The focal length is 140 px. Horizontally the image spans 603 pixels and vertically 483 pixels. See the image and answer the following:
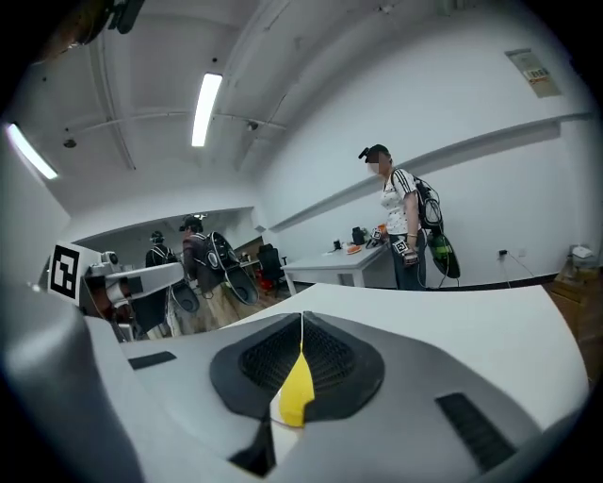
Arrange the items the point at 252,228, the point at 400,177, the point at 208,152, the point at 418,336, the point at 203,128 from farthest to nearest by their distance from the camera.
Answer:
the point at 252,228, the point at 208,152, the point at 203,128, the point at 400,177, the point at 418,336

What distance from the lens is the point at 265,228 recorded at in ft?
11.429

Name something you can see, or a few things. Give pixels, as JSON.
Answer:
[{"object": "corn", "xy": [296, 391]}]

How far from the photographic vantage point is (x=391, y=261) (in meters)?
1.574

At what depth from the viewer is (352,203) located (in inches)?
71.78

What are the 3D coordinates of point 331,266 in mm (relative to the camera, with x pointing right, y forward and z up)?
(220, 1084, -192)

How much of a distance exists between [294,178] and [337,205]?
95.6 centimetres

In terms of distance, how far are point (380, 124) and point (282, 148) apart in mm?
1818

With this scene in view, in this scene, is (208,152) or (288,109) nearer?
(288,109)

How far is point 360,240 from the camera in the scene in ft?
5.280

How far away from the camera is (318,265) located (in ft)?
4.042

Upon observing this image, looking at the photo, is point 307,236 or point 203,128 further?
point 307,236

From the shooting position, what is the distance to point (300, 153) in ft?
7.028

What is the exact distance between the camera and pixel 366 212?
5.646 ft

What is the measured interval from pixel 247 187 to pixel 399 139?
3218 millimetres

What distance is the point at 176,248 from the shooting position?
5003 mm

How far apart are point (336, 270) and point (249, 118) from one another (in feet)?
8.119

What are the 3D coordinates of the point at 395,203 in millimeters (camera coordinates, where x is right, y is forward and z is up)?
(667, 906, 278)
